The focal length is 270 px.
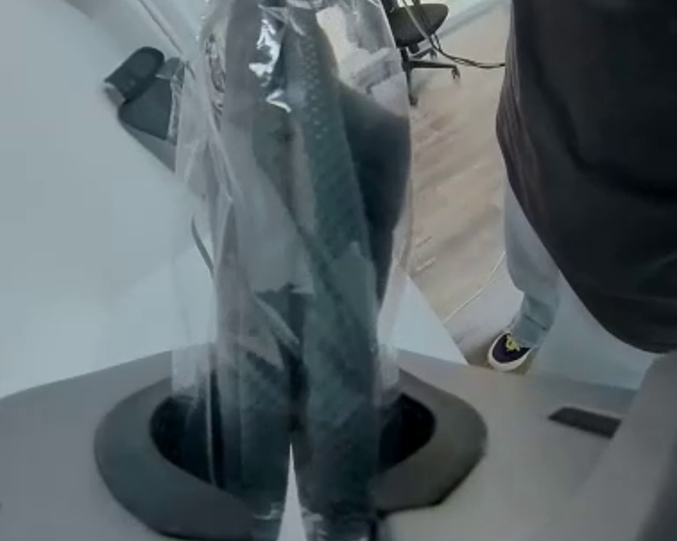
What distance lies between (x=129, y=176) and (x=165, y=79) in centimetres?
63.2

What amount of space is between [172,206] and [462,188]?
1.294 meters

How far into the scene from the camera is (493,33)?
1.487 metres

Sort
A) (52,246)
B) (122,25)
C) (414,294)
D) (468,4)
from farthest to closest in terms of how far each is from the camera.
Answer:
1. (468,4)
2. (122,25)
3. (52,246)
4. (414,294)

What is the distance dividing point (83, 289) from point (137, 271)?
20.6 centimetres

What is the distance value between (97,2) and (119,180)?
1469 millimetres

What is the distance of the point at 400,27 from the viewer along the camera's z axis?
117.6 centimetres

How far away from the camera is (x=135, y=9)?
0.767 m

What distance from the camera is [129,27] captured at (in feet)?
2.919

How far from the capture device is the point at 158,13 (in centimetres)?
85.9

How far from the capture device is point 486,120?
123.0 centimetres

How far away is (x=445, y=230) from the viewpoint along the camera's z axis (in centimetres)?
111.3

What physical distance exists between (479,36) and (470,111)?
3.267 feet

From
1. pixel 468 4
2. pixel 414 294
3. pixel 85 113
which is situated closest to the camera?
pixel 414 294

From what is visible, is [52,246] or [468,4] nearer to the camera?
[52,246]

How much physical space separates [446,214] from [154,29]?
1.869 metres

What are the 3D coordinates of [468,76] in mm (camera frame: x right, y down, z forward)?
(894, -1177, 1403)

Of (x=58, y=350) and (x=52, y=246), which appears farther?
(x=52, y=246)

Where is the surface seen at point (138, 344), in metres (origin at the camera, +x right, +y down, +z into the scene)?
(-0.353, 0.155, 0.417)

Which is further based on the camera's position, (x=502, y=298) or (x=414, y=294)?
(x=502, y=298)

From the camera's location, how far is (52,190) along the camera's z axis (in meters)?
0.431

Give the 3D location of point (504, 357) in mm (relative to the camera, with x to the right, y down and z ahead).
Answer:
(531, 292, 841)

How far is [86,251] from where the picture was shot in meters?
0.500
